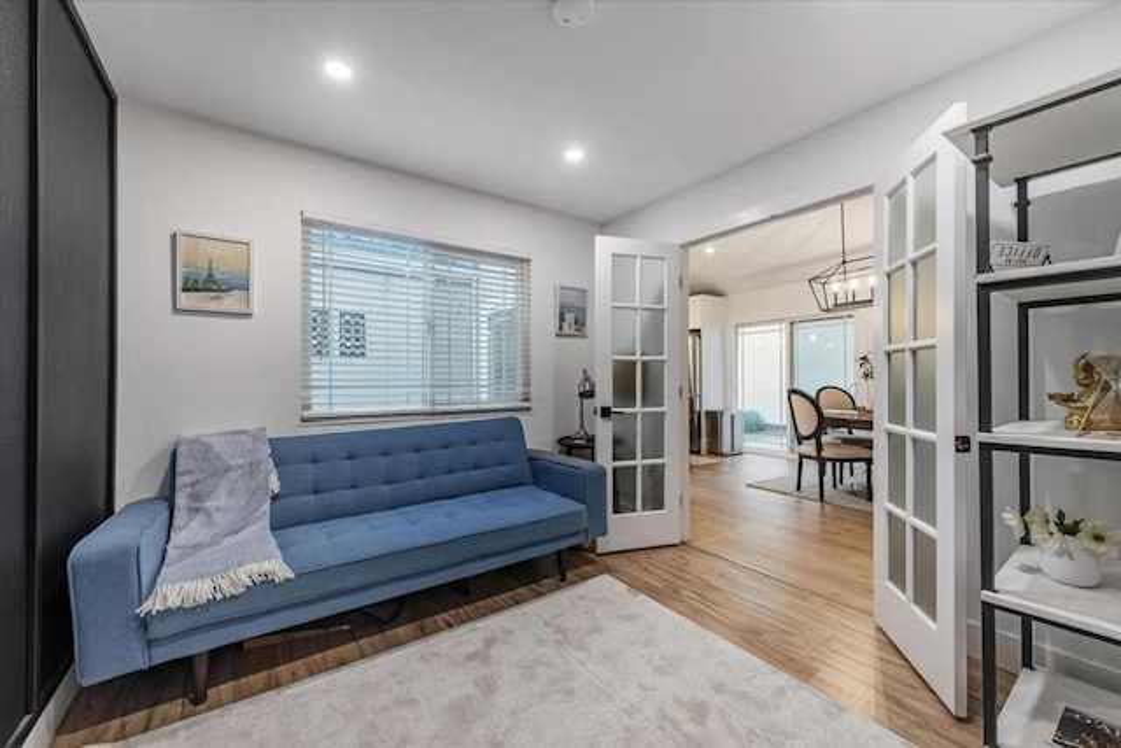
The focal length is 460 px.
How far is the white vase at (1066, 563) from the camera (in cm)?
133.9
